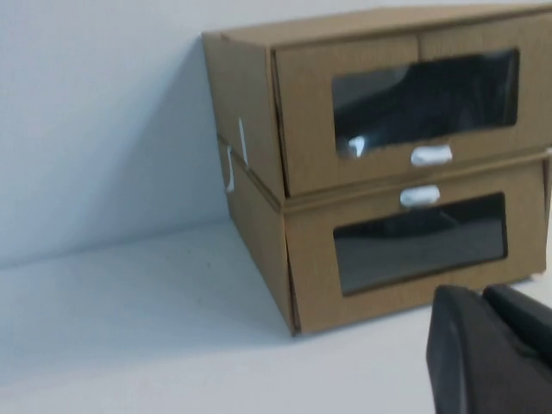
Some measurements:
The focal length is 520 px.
depth at the shoe box at (405, 103): 0.435 meters
farther one between point (144, 139) and point (267, 286): point (144, 139)
sensor-to-point (254, 169) distance: 0.513 meters
depth separation point (294, 46) to point (114, 191): 0.307 meters
true distance the shoe box at (405, 103) to point (294, 46): 0.107 meters
Euclidean distance point (114, 191) to point (254, 169): 0.273 meters
